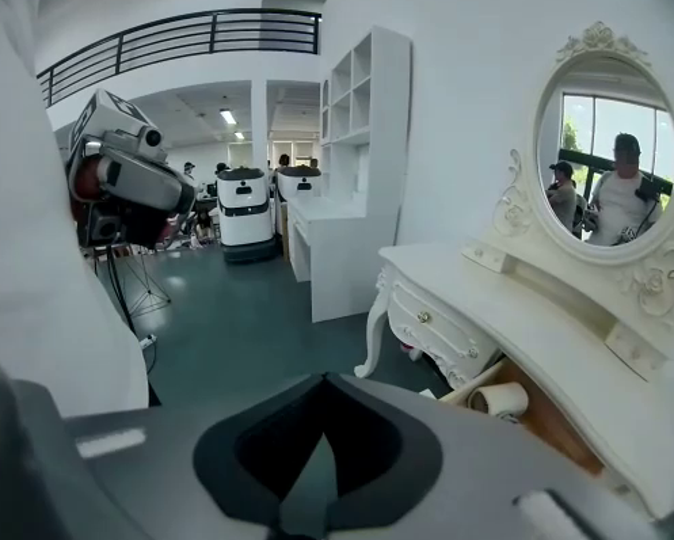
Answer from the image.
I want to know how far the point at column 299, row 296 is from the camera. Reply in plain English. -> The depth is 1.83 metres.
The point at column 166, row 388 and the point at column 497, row 360: which one is nearer to the camera? Reply in plain English. -> the point at column 497, row 360
Can you measure the point at column 231, row 125 to the point at column 497, row 360? Reply in plain English. -> 5.35 metres
Is the point at column 411, row 223 at less than 3 metres from the camera? Yes or no? -> Yes.
